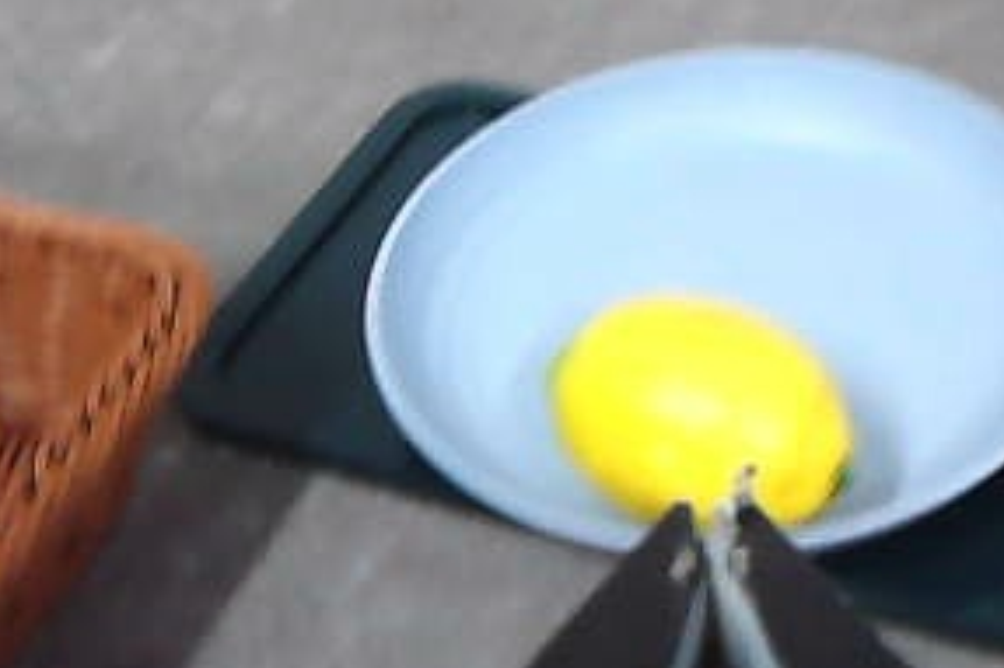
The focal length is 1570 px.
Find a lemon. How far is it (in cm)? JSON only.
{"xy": [680, 393], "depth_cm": 35.9}
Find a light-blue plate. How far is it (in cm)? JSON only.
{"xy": [844, 194], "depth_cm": 47.1}
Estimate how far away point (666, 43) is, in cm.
56.0
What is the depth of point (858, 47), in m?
0.551
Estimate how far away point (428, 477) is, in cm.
41.2
